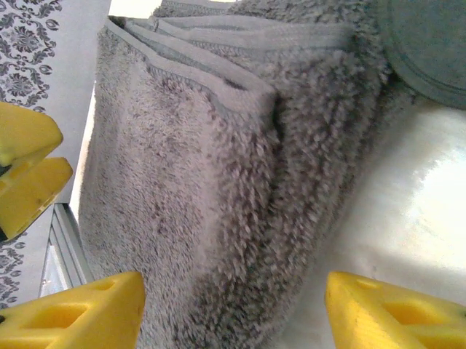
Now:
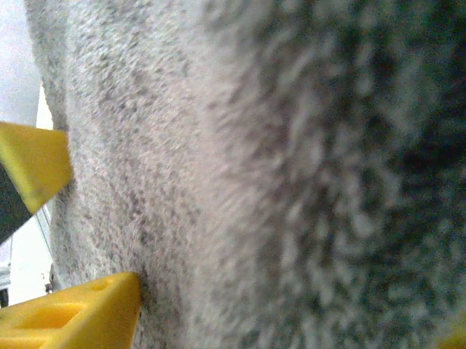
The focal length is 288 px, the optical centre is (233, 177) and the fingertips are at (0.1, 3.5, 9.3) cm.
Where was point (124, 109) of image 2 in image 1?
[158, 156]
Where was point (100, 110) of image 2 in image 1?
[144, 152]
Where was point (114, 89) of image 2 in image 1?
[154, 143]
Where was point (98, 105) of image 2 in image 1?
[143, 149]
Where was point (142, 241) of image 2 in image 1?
[158, 231]
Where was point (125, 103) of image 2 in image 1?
[159, 153]
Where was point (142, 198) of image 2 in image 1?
[163, 207]
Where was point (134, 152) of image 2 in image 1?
[161, 180]
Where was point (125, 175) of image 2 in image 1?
[153, 192]
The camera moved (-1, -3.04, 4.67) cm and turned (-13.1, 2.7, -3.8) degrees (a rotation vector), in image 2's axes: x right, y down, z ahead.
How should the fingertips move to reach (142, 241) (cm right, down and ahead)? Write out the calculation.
Match in image 1: (158, 231)
Lens distortion: small
Without the rotation = (158, 231) rotated by (13.1, -2.7, 3.8) degrees = (143, 159)
Shift in y = 159 - 241 = -82 px
Pixels from centre = 159 - 177 = -18 px
Depth = (focal length * move down - pixels from centre * move ahead) / shift = (288 * (-3.04) - (-18) * 4.67) / (-82) = (-875.52 - (-84.06)) / (-82) = -791.46 / (-82) = 9.7 cm
Right of the camera = (x - centre x) * depth / focal length = (142 - 233) * 9.7 / 288 = -3.1 cm
Down from the camera = (y - centre y) * depth / focal length = (241 - 177) * 9.7 / 288 = 2.2 cm
Offset = (right, down, depth) - fingertips = (-3.1, 2.2, 9.7) - (0.1, 3.5, 9.3) = (-3.2, -1.3, 0.4) cm
Is that point where the fingertips would close? maybe
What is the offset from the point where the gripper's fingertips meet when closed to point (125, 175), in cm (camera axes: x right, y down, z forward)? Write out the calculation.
Match in image 1: (153, 192)
Lens distortion: small
Without the rotation = (153, 192) rotated by (13.1, -2.7, 3.8) degrees = (138, 119)
Shift in y = 119 - 175 = -56 px
Pixels from centre = 119 - 177 = -58 px
Depth = (focal length * move down - pixels from centre * move ahead) / shift = (288 * (-3.04) - (-58) * 4.67) / (-56) = (-875.52 - (-270.86)) / (-56) = -604.66 / (-56) = 10.8 cm
Right of the camera = (x - centre x) * depth / focal length = (125 - 233) * 10.8 / 288 = -4.1 cm
Down from the camera = (y - centre y) * depth / focal length = (175 - 177) * 10.8 / 288 = -0.1 cm
Offset = (right, down, depth) - fingertips = (-4.1, -0.1, 10.8) - (0.1, 3.5, 9.3) = (-4.2, -3.6, 1.5) cm
Is that point where the fingertips would close? no
